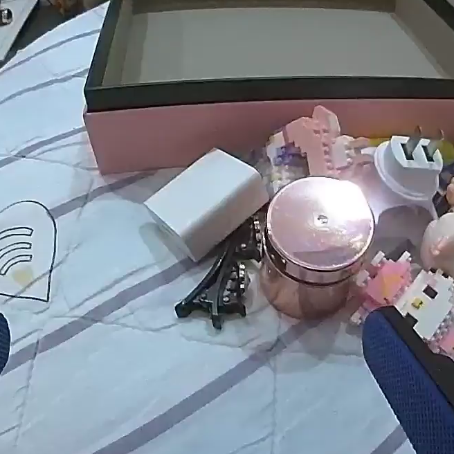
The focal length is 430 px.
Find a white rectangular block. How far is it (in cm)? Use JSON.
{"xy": [210, 203], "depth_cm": 19.9}
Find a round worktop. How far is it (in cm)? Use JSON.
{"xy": [124, 389], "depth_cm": 16.6}
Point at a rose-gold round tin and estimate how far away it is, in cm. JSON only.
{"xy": [314, 248], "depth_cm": 15.7}
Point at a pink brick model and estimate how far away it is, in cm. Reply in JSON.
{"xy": [321, 137], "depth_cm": 20.2}
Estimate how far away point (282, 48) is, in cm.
33.7
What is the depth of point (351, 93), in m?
0.217
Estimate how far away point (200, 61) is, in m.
0.327
